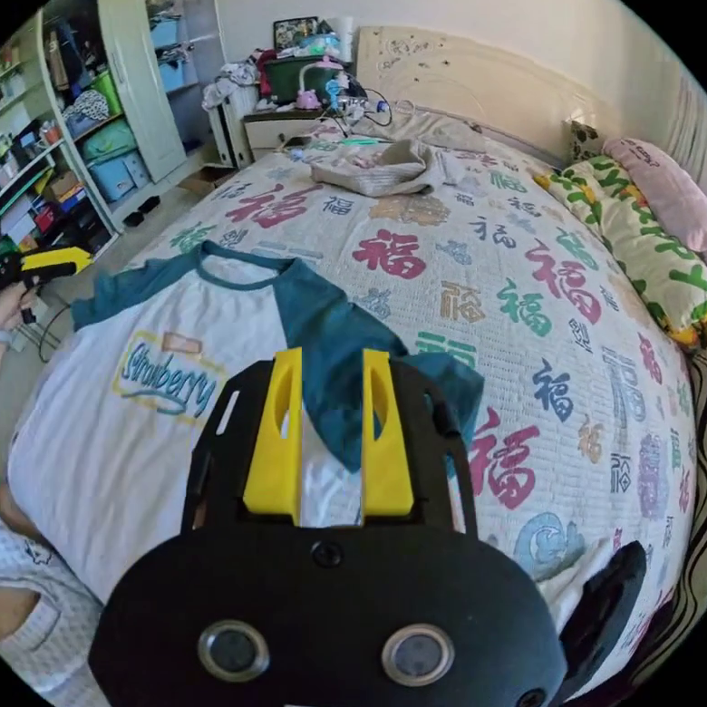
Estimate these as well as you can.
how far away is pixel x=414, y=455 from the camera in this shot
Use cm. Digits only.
7.1
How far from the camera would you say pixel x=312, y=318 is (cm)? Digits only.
38.9
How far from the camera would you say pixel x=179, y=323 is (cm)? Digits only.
37.5
